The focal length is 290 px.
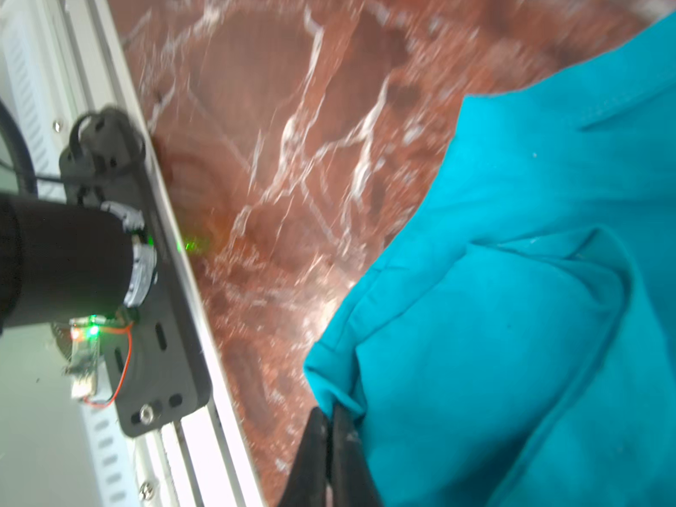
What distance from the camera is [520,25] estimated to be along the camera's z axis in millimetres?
122

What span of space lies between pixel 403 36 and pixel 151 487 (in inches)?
10.85

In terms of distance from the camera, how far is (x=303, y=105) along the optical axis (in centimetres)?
15.4

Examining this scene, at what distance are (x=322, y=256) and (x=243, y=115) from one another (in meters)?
0.092

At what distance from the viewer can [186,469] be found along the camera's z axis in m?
0.167

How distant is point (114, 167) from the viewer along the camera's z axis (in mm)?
185

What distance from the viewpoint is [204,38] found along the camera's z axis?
0.589 feet

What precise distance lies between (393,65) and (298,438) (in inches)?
7.02

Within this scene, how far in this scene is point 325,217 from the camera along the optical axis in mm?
147

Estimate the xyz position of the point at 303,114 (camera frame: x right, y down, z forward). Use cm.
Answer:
(-1.9, -6.9, 15.3)

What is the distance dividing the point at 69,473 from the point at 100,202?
0.190m

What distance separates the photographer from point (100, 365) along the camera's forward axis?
0.187 m

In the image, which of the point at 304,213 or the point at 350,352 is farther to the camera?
the point at 304,213

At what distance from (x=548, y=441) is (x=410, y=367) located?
0.173 feet

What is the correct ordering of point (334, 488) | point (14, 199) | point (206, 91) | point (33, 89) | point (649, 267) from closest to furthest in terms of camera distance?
point (334, 488), point (649, 267), point (14, 199), point (206, 91), point (33, 89)

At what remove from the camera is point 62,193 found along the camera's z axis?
20.7 centimetres

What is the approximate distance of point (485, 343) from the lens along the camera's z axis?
11.5 centimetres

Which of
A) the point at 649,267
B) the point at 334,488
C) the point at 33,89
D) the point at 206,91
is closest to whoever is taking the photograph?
the point at 334,488

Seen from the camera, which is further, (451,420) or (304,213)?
(304,213)

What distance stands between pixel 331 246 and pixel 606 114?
0.375 feet

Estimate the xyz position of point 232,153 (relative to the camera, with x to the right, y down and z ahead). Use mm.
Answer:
(-63, -55, 168)

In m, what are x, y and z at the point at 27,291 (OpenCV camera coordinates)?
(-0.137, 0.015, 0.120)
